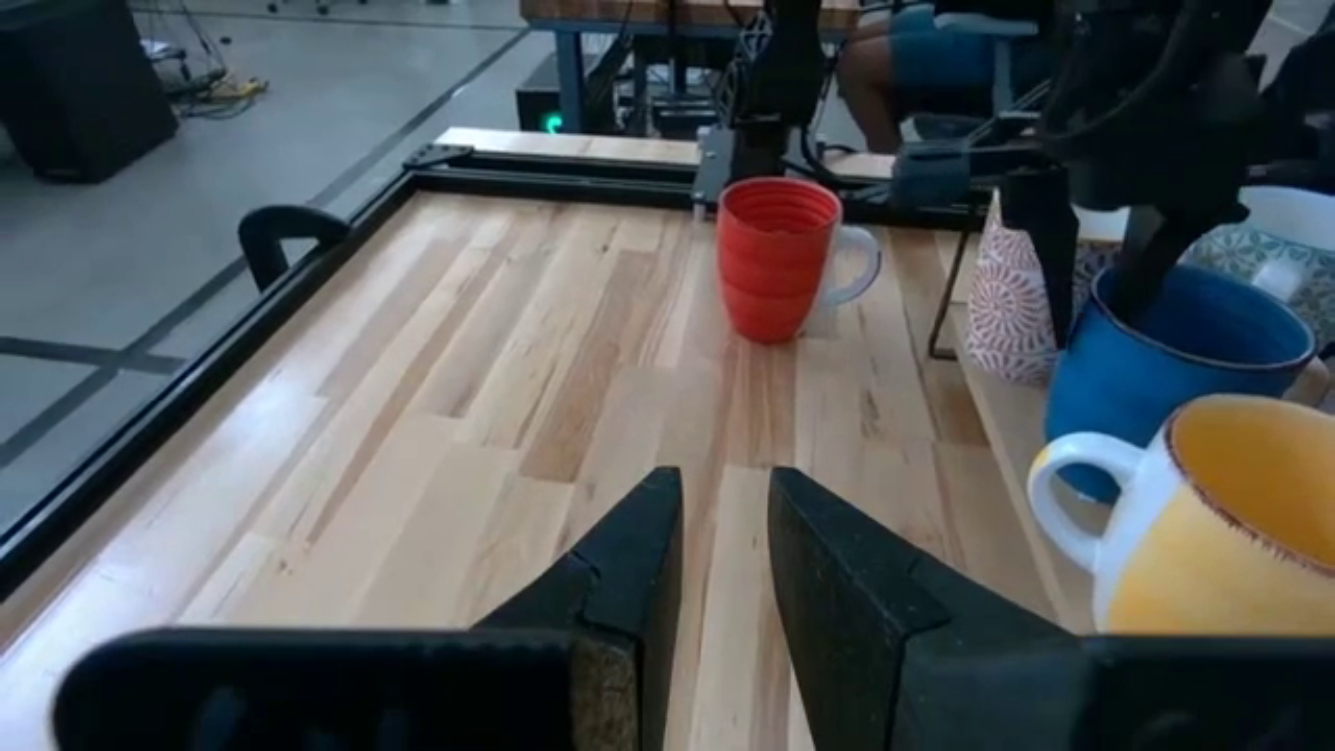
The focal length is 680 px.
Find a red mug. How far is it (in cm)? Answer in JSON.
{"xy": [777, 209], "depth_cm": 49.8}
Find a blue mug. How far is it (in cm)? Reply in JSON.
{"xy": [1217, 341], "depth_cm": 31.9}
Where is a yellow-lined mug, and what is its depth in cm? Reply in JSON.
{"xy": [1206, 560], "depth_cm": 22.1}
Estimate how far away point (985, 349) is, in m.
0.42
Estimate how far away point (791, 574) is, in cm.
9.0
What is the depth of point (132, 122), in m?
2.92
